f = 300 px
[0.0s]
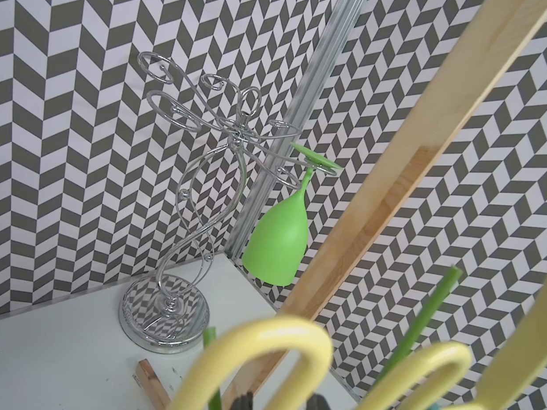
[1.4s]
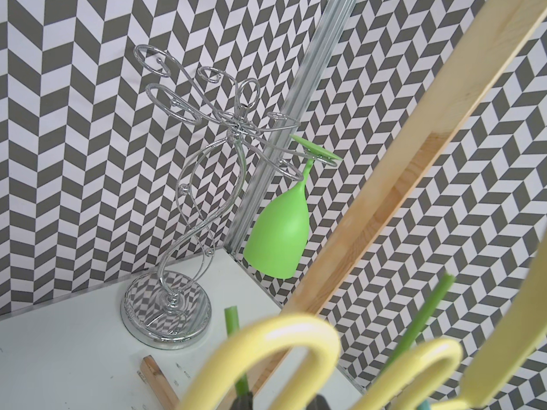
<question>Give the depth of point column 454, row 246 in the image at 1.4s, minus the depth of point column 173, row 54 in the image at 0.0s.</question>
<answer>12.1 cm</answer>
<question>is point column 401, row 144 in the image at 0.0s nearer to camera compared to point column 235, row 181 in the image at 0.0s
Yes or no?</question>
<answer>yes</answer>
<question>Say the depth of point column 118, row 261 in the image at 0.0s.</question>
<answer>roughly 48.4 cm</answer>
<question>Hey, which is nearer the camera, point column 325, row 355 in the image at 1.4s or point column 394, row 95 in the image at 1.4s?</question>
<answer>point column 325, row 355 in the image at 1.4s</answer>
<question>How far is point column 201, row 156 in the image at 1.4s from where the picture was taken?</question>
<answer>roughly 48.6 cm</answer>
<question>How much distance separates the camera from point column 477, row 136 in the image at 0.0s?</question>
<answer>roughly 45.3 cm</answer>
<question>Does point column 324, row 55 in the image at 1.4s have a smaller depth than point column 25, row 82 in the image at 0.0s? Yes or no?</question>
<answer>no</answer>
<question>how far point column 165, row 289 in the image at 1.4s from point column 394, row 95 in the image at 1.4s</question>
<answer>roughly 48.0 cm</answer>
